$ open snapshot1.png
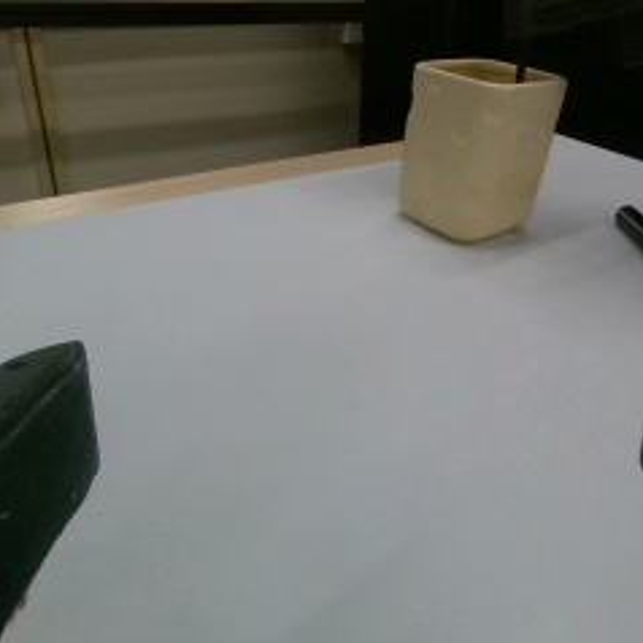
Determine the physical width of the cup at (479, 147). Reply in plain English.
About 0.096 meters across.
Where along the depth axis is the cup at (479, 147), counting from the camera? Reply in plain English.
Looks like 0.373 meters.
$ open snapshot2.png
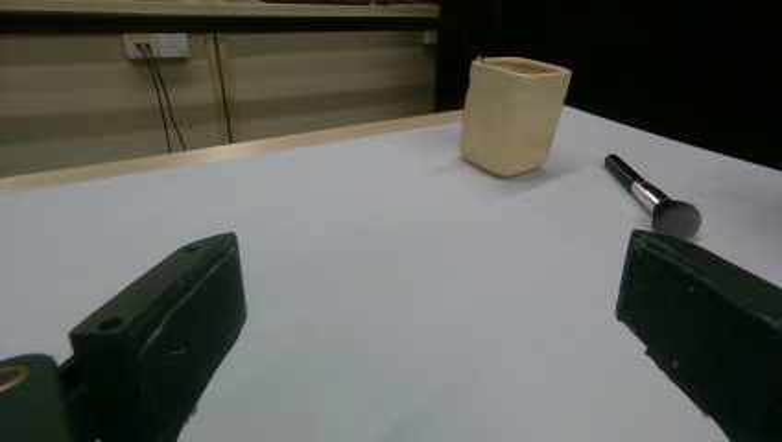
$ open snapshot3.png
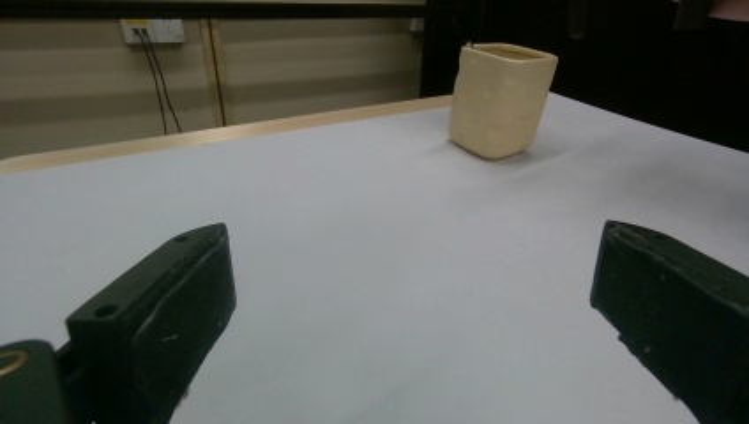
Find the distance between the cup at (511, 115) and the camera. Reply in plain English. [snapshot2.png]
Estimated at 0.390 meters.
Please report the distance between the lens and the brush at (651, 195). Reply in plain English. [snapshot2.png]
Maybe 0.382 meters.
